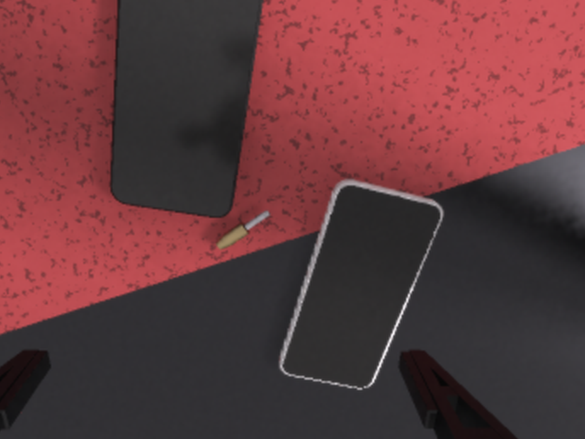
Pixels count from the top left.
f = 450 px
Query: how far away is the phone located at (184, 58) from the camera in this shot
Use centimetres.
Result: That's 24.3 centimetres.
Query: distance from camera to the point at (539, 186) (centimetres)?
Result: That's 29.4 centimetres.
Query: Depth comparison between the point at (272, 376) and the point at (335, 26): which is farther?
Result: the point at (272, 376)
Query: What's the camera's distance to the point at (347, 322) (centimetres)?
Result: Maybe 30.6 centimetres.
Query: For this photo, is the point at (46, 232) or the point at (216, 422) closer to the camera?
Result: Should be the point at (46, 232).
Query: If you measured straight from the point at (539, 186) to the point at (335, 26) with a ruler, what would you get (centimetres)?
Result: Estimated: 16.2 centimetres.
